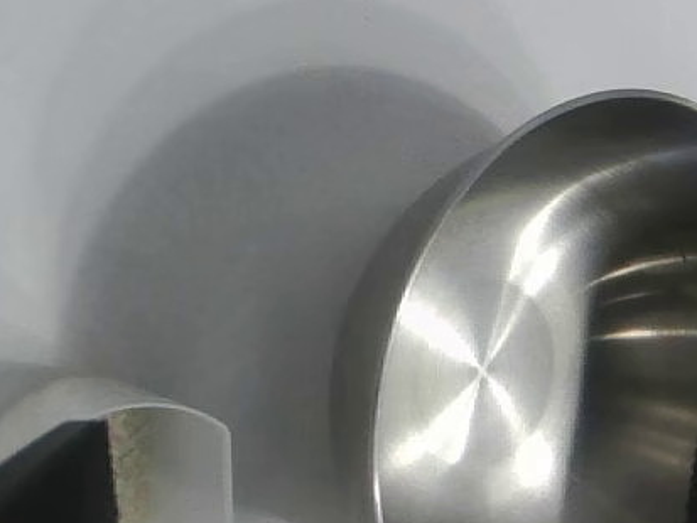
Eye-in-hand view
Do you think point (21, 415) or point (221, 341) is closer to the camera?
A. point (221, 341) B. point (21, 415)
B.

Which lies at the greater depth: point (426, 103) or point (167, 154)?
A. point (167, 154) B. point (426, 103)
B.

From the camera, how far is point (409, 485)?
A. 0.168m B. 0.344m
B.

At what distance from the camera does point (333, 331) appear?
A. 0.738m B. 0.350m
B.

